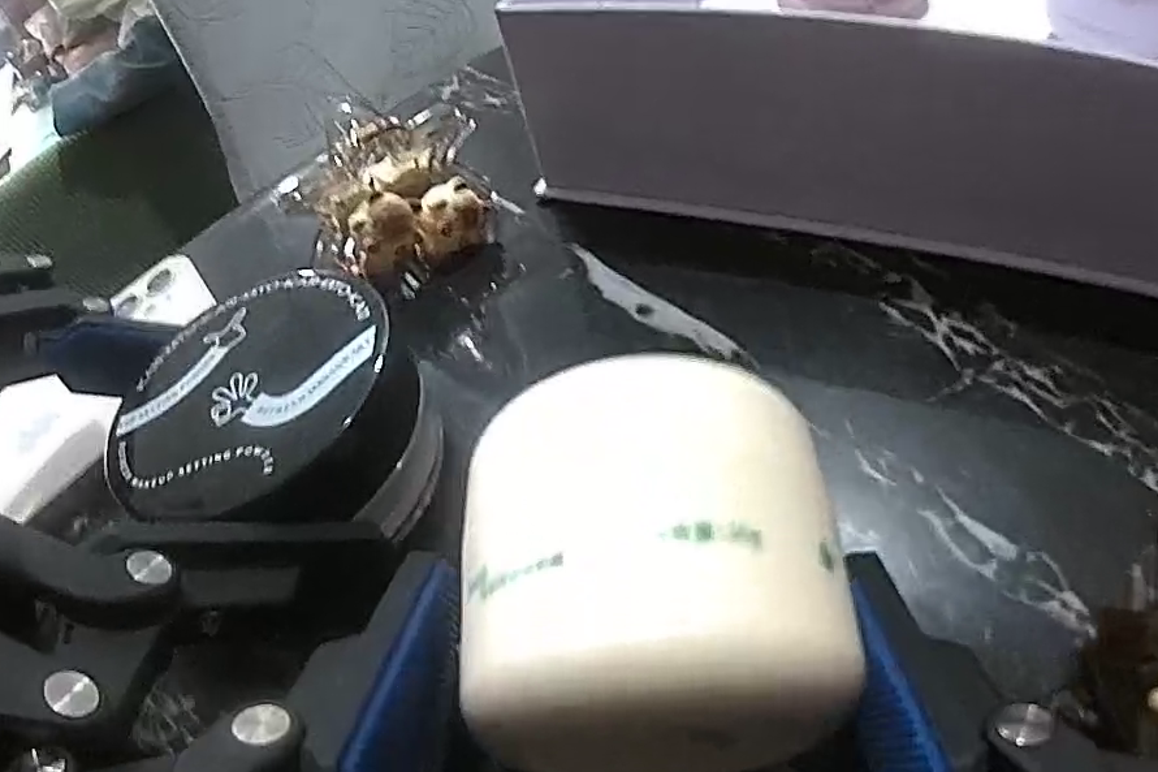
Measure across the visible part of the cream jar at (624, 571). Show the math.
Physical size ≈ 4.9 cm
Endpoints: (462, 586), (842, 553)
Apparent size = √((842 − 462)² + (586 − 553)²) = 381 px
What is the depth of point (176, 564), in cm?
10.6
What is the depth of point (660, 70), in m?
0.18
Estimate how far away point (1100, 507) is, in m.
0.13
